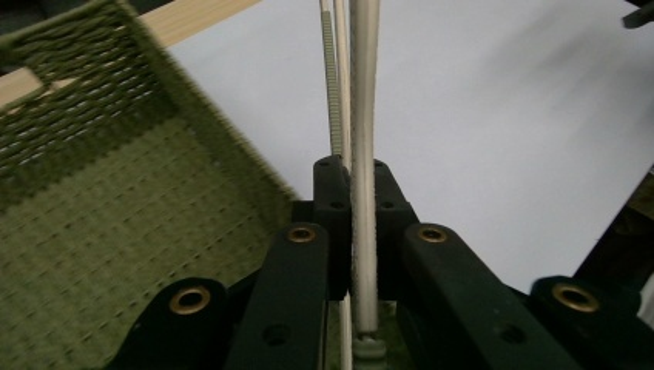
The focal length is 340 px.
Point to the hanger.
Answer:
(364, 116)

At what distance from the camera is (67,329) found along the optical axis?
0.874 feet

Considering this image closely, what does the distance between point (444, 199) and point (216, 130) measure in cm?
23.2

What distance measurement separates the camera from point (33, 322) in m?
0.267

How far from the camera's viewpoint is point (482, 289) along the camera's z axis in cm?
6.1

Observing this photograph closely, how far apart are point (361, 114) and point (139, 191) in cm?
31.2

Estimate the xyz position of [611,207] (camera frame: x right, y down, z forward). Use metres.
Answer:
(0.305, 0.024, 0.356)

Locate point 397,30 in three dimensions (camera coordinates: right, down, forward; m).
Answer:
(0.095, -0.211, 0.452)

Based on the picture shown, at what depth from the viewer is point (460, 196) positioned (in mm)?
348

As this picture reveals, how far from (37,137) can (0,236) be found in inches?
3.68

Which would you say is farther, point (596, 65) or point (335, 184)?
point (596, 65)

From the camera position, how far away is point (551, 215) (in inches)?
13.64

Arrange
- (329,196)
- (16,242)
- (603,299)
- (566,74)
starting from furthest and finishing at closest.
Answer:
1. (566,74)
2. (16,242)
3. (329,196)
4. (603,299)

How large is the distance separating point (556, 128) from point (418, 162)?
0.602 ft

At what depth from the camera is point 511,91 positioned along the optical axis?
419 mm

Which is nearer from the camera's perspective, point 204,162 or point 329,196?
point 329,196

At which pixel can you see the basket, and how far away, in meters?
[116,224], 0.306 meters

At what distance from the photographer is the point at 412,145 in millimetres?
372

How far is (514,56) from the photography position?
448 mm
